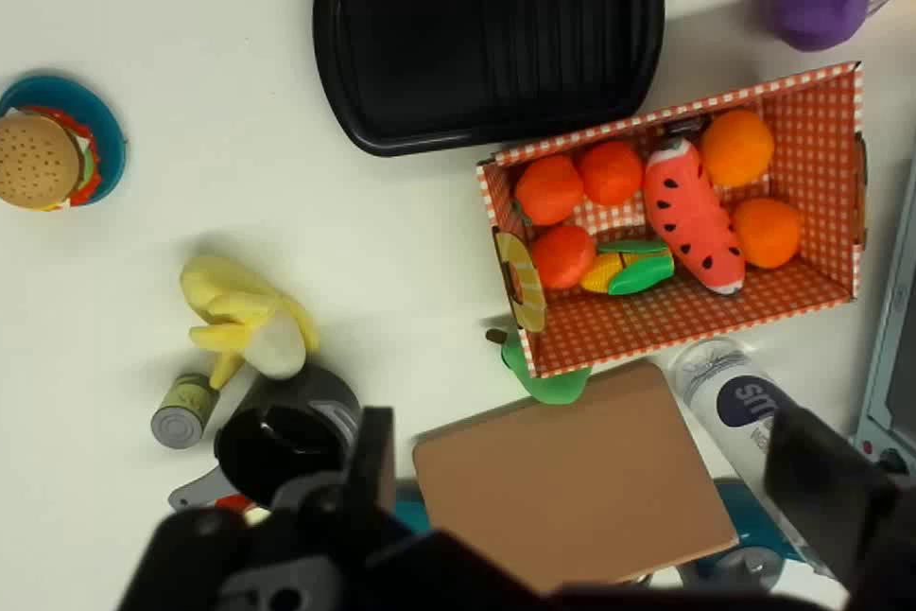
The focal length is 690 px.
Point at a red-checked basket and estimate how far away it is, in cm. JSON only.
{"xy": [598, 327], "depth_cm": 57.5}
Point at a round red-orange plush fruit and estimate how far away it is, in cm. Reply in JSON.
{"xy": [548, 192], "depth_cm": 54.1}
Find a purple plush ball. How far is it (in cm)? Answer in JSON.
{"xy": [804, 34], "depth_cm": 49.2}
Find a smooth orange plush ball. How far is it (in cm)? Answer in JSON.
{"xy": [737, 138], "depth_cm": 53.3}
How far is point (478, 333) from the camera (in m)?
0.643
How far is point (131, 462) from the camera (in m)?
0.684
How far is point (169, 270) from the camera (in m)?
0.600
